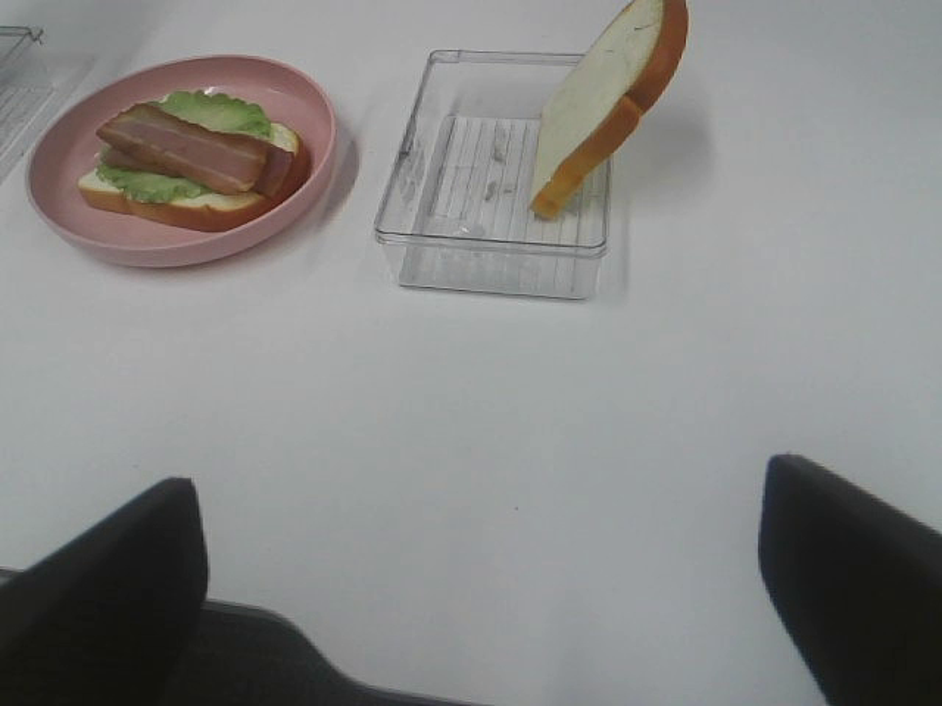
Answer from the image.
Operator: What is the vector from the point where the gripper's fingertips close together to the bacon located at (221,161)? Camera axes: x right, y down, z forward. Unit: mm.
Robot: (-159, -136, 351)
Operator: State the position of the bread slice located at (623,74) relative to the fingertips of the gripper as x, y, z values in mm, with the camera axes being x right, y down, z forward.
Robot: (85, -172, 293)
